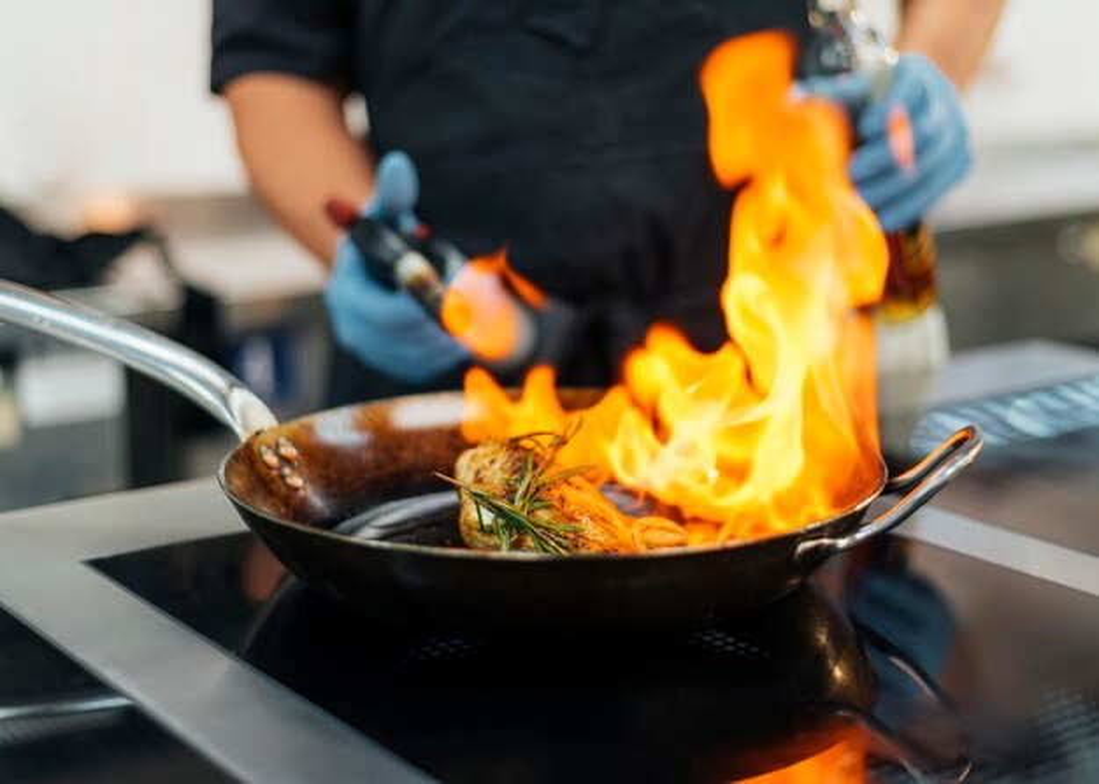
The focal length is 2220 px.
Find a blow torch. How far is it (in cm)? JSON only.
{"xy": [453, 292], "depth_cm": 128.1}
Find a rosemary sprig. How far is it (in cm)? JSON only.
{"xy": [527, 495], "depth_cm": 91.4}
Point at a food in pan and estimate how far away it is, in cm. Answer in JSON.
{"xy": [545, 502], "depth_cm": 91.3}
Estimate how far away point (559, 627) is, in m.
0.843
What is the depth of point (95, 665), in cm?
86.7
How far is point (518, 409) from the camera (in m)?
1.042
